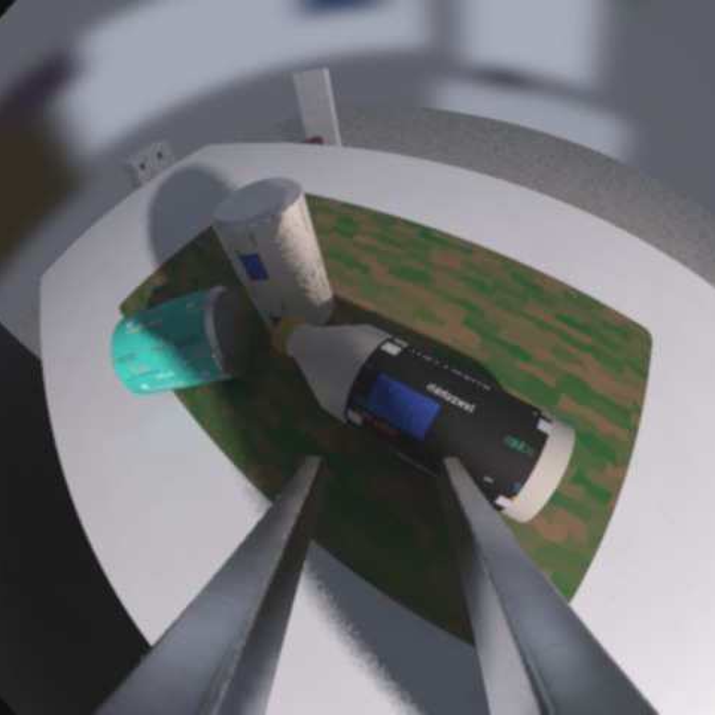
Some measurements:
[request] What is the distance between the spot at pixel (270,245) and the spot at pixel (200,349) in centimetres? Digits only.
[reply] 8.7
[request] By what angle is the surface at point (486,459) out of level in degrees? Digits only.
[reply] 35
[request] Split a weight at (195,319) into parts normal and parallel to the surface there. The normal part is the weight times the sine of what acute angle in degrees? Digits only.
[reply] 68
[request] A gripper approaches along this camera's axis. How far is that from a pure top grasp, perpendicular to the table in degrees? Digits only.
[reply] 34
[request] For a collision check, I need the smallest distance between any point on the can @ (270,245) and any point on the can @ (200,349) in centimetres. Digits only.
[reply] 1.3
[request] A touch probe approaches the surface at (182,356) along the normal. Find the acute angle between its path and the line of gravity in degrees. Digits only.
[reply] 59
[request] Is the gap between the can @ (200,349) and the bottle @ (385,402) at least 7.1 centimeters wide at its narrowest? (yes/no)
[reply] No
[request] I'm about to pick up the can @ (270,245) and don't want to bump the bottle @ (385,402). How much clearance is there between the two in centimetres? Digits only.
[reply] 0.5
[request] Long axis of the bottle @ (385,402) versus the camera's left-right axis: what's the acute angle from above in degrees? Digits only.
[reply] 36
